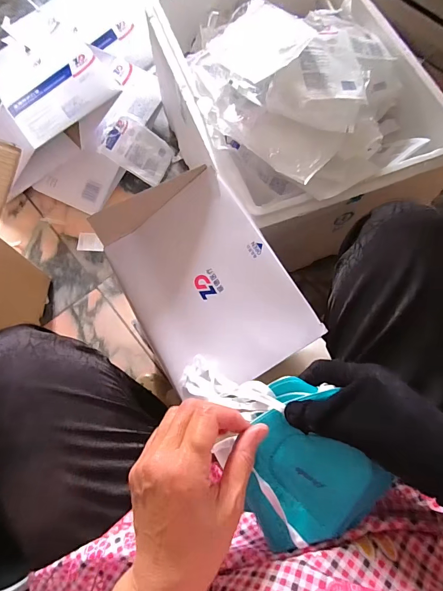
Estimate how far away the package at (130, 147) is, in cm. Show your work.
Opposite edges: (105, 130), (166, 172)
Real span ~ 20.0 cm
Span in pixels = sqrt((166 - 105)**2 + (172 - 130)**2) = 74 px
Focal length ~ 350 px
Depth = focal length * real span / span in pixels = 350 * 20.0 / 74 = 94.6 cm
